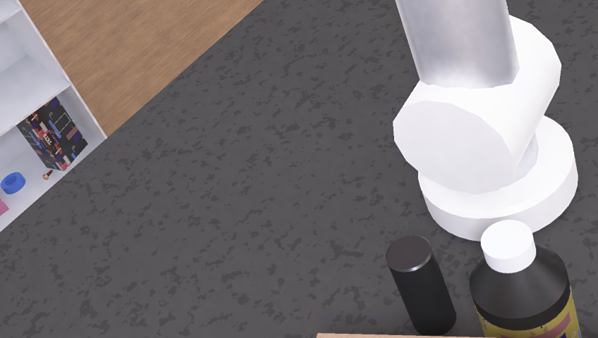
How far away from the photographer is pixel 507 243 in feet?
1.678

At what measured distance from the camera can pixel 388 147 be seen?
0.797 meters

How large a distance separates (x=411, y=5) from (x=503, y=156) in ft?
0.409

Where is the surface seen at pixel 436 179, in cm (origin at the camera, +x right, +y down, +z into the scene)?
(10.5, 0.8, 66.5)

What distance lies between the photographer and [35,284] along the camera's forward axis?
0.827m

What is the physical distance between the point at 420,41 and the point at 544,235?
187mm

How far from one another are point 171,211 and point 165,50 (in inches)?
76.97

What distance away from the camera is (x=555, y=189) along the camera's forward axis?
2.139ft

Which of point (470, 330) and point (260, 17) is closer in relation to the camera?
point (470, 330)

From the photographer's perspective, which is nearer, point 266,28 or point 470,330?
point 470,330

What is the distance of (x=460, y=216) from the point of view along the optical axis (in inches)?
26.19

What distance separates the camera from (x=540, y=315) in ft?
1.695

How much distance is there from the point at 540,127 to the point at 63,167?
1.537 m

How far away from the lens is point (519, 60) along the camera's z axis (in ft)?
2.050

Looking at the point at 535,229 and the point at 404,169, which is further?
the point at 404,169

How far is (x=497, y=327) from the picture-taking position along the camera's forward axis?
53.3 centimetres

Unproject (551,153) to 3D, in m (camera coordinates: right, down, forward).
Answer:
(0.194, -0.012, 0.675)
